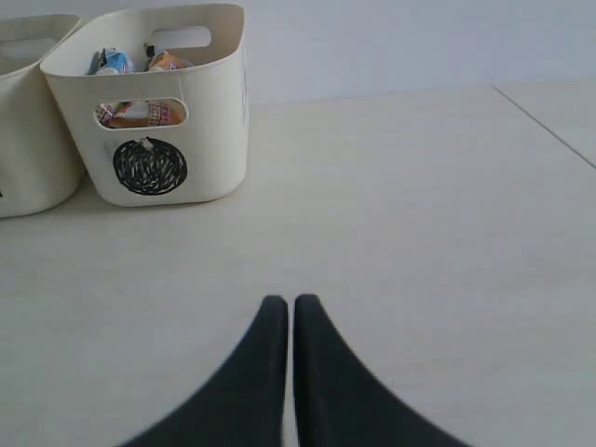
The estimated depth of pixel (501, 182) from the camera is 47.6 cm.
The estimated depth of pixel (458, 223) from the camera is 42.3 cm.
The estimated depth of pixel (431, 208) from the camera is 44.4 cm.
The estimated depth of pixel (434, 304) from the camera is 34.5 cm.
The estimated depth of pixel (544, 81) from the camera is 68.9 cm.
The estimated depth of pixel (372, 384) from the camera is 7.7 cm.
